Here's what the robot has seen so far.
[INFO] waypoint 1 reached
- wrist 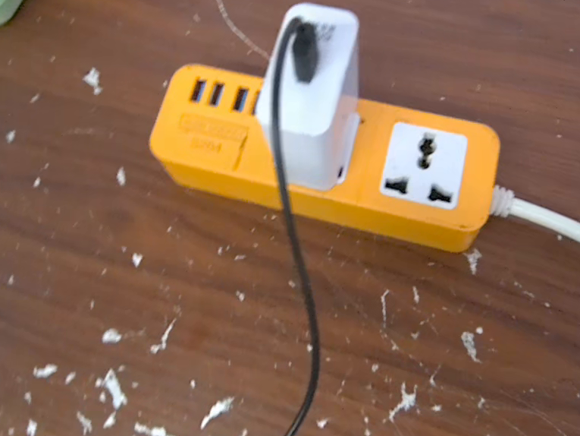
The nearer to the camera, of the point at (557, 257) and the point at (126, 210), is the point at (557, 257).
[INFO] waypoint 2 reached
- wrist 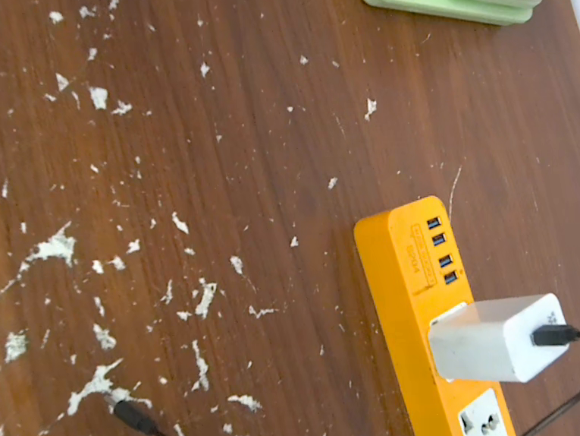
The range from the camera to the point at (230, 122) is twenty-nine centimetres.
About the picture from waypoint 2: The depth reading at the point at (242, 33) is thirty-one centimetres.
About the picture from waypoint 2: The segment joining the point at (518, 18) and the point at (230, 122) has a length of twenty-nine centimetres.
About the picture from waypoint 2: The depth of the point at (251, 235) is twenty-eight centimetres.
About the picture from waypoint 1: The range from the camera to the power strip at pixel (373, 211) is twenty-three centimetres.
